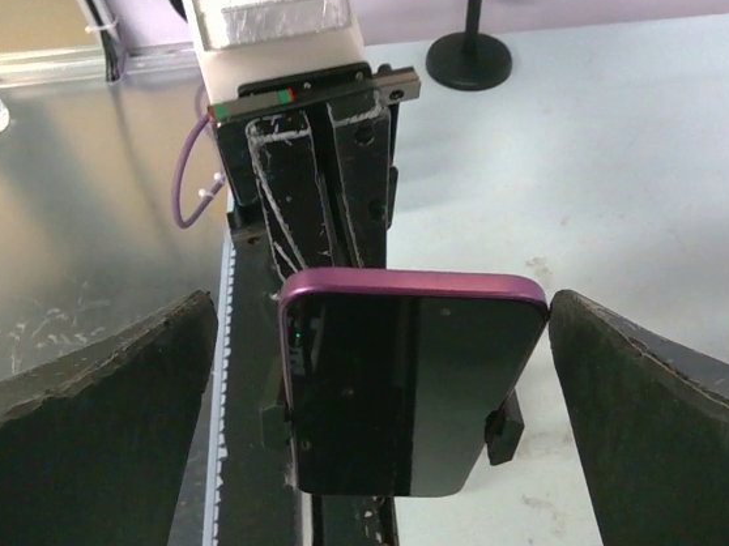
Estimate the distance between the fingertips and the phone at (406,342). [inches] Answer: 0.6
